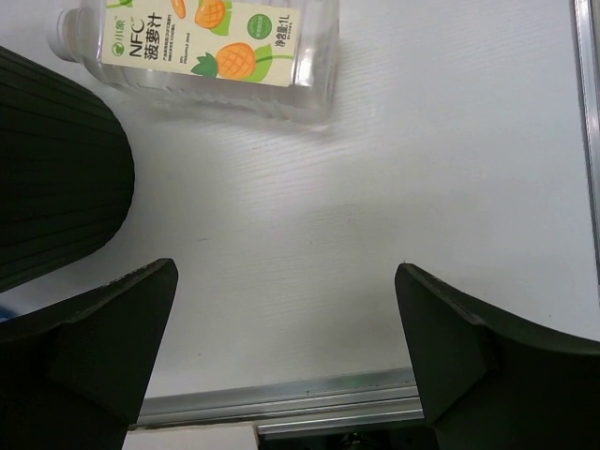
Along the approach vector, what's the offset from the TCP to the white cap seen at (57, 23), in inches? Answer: Looks like 8.6 inches.
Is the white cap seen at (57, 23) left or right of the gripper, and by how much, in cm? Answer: Looks like 18.3 centimeters left.
